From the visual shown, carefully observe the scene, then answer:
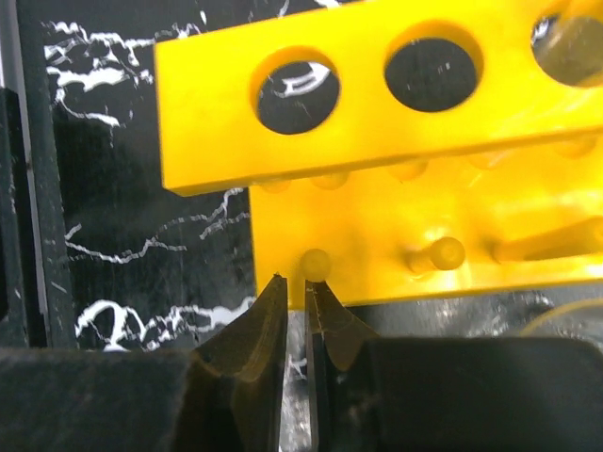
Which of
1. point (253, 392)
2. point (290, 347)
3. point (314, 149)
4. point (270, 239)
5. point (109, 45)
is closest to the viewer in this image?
point (253, 392)

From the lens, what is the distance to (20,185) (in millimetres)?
215

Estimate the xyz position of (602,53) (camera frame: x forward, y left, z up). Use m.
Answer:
(0.088, -0.065, 0.037)

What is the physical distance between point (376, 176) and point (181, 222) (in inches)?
3.92

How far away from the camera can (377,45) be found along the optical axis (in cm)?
9.3

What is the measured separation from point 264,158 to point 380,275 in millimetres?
64

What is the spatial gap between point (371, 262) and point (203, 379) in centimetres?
10.4

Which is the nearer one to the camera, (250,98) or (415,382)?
(415,382)

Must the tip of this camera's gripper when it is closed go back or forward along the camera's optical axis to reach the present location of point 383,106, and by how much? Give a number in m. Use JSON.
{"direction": "back", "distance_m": 0.057}

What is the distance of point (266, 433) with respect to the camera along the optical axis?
0.083 meters

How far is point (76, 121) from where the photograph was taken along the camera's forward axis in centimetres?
21.2

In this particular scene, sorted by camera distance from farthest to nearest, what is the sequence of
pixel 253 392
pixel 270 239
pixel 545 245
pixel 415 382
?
1. pixel 270 239
2. pixel 545 245
3. pixel 253 392
4. pixel 415 382

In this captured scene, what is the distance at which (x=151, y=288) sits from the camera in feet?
0.636

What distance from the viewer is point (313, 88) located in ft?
0.628

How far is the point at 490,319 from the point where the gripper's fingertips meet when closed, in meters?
0.090

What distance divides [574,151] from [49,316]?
0.237m

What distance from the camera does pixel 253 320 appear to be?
0.320 feet

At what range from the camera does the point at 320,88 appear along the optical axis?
0.626ft

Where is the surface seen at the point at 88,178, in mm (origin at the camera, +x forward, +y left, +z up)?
(207, 108, 24)

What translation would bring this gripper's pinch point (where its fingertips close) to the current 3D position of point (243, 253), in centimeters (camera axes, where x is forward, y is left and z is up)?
(3.9, 1.9, 0.6)

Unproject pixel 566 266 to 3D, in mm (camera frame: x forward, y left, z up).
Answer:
(128, -84, -13)

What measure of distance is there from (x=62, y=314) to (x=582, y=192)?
0.745 feet

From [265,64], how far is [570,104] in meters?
0.068

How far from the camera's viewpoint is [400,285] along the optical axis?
0.137 meters

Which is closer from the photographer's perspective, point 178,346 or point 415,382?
point 415,382

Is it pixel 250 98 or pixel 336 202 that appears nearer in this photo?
pixel 250 98

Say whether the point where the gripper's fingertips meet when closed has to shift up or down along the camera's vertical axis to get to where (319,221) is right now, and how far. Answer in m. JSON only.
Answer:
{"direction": "up", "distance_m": 0.021}
